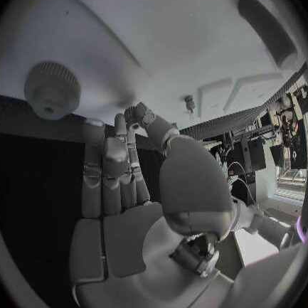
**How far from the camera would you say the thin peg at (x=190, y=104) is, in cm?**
12.7 cm

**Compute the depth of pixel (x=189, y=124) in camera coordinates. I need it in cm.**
26.4 cm

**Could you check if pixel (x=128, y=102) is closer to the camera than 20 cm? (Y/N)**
Y

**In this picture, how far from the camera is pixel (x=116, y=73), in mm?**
71 mm

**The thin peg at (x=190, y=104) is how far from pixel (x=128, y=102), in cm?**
8.9 cm

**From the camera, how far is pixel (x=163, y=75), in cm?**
8.6 cm

